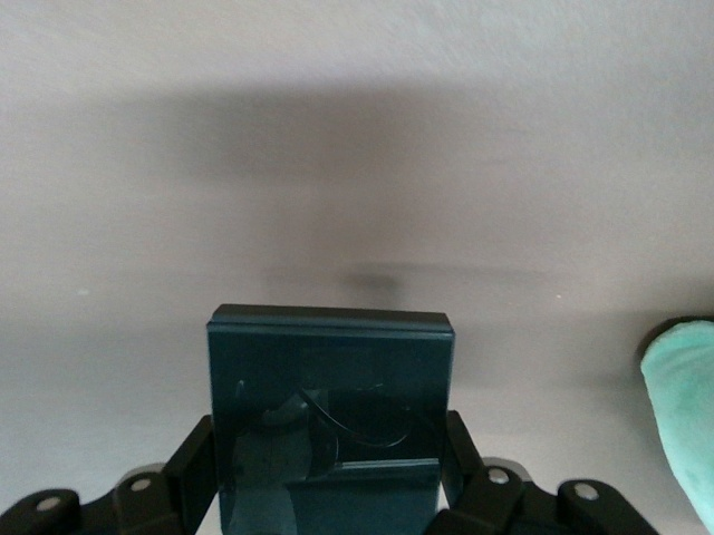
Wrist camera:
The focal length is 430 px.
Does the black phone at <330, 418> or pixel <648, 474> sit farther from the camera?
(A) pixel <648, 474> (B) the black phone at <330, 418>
A
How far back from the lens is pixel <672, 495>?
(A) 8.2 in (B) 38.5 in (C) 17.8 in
A
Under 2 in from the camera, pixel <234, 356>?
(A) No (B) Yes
A
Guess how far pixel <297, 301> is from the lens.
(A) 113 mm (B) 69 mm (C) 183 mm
C
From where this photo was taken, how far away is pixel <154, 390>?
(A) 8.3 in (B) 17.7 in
A
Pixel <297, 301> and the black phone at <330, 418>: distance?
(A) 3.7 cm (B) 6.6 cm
B
